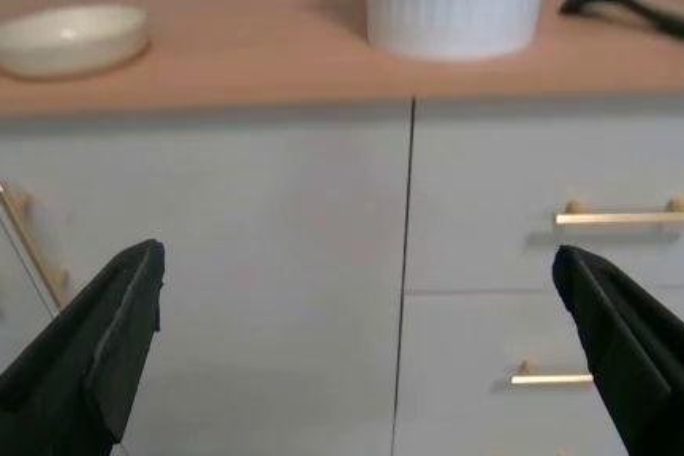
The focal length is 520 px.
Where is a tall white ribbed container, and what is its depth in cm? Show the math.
Position in the image: (437, 24)
Edges: (369, 23), (537, 23)
Size in the image = 537 - 369 = 168 px
True size ≈ 12.8 cm
Depth = focal length · true size / size in the image = 520 · 12.8 / 168 = 39.6 cm
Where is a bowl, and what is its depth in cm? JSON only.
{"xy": [70, 41], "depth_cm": 37.7}
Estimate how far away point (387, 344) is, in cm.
58.7
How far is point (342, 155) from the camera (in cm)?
42.3
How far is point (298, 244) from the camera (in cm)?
49.0
